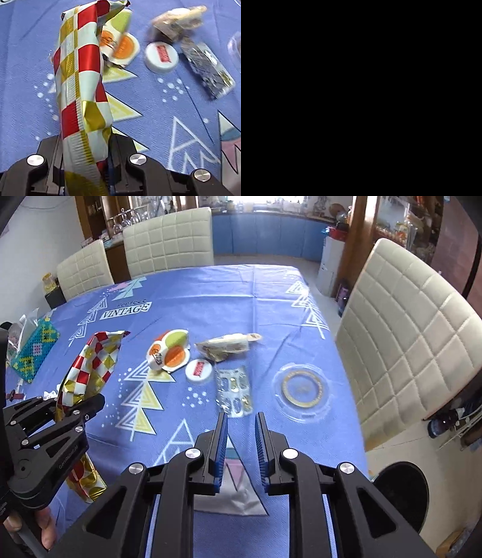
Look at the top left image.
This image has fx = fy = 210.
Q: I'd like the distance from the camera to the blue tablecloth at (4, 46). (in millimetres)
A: 250 mm
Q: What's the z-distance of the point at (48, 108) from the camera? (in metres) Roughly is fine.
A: 0.21 m
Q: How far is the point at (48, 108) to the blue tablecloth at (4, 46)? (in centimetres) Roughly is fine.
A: 12 cm
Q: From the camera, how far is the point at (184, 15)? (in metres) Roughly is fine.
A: 0.23 m
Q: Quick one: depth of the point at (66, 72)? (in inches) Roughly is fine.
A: 4 in
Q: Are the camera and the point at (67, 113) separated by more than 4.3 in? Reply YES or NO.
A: NO
